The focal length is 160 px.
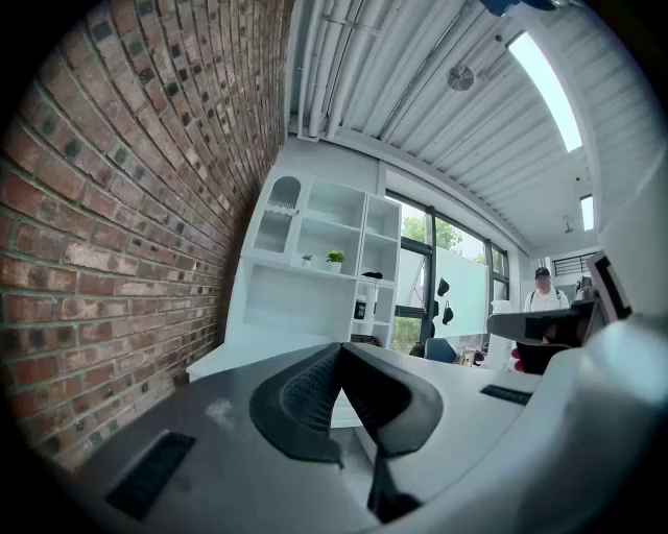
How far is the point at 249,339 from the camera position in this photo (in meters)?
0.866

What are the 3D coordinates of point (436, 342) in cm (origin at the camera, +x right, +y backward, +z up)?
(107.2, -143.9, -81.9)

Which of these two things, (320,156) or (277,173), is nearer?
(277,173)

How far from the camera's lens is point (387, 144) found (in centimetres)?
149.9

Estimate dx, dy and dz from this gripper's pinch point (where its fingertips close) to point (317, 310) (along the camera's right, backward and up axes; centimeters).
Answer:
(-15.5, -106.6, -28.0)

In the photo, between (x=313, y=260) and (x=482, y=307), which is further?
(x=482, y=307)

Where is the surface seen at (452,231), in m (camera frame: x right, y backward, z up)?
(1.853, -2.181, 0.577)

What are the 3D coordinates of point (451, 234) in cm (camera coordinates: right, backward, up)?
(181.1, -216.2, 51.9)

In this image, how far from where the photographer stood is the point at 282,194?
3.038ft

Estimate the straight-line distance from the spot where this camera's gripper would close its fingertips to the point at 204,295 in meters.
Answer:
0.889

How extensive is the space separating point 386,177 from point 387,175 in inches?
1.37

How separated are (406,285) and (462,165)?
1.735 metres

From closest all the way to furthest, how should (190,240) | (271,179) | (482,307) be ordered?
1. (190,240)
2. (271,179)
3. (482,307)

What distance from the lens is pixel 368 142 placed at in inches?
56.45

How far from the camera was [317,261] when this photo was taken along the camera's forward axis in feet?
3.086

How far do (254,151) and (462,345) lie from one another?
3.388 m

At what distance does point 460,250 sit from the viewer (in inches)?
85.55

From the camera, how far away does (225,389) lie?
48 mm

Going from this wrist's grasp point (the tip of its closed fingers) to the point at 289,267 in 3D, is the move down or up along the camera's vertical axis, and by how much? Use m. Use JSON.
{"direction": "up", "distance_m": 0.049}

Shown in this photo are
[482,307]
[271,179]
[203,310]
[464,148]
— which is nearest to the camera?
[203,310]

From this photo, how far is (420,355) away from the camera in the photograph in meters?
1.423

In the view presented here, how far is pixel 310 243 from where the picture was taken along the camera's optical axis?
115.7 cm

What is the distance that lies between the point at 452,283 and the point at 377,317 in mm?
1653

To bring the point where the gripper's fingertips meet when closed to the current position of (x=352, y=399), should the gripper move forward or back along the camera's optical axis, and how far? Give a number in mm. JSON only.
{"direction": "back", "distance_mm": 22}

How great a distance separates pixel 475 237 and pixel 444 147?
1820mm

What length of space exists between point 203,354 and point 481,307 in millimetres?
3608

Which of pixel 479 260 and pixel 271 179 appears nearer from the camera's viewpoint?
pixel 271 179
